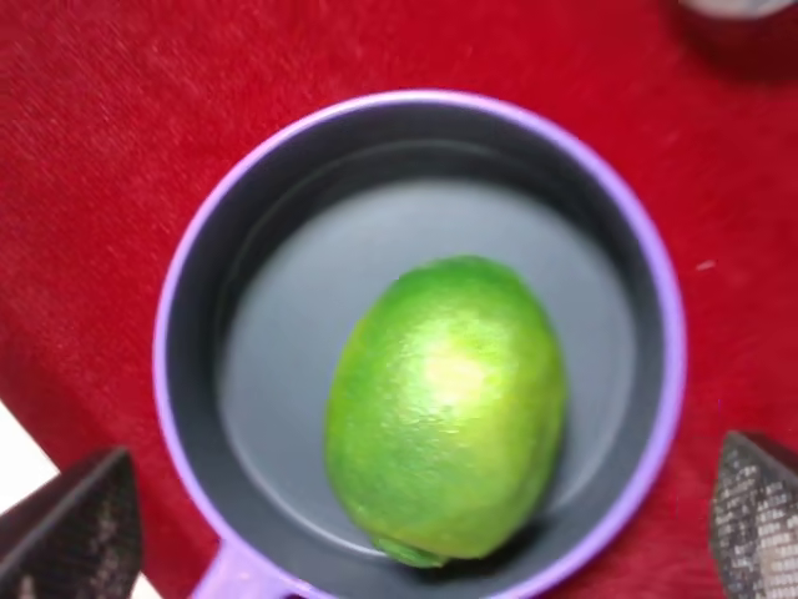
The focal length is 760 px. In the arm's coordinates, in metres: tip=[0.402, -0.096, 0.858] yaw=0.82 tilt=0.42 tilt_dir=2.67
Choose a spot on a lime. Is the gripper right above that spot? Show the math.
Lime: pixel (443, 404)
Going straight down, the gripper lands at: (435, 426)
Error right in the picture ≈ 0.002 m
Error up in the picture ≈ 0.006 m
Picture right, in the arm's axes = (cos(yaw), sin(yaw)) = (cos(0.82), sin(0.82)) = (0.682, 0.731)
Picture up, in the arm's axes = (-sin(yaw), cos(yaw)) = (-0.731, 0.682)
Move = error right × picture right + error up × picture up = 0.002 × (0.682, 0.731) + 0.006 × (-0.731, 0.682) = (-0.003, 0.006) m
New position = tip + move = (0.402, -0.096) + (-0.003, 0.006) = (0.399, -0.090) m
Distance to move = √((-0.003)² + 0.006²) = 0.007 m
Lined up (within 0.02 m)? 0.007 < 0.02, so yes
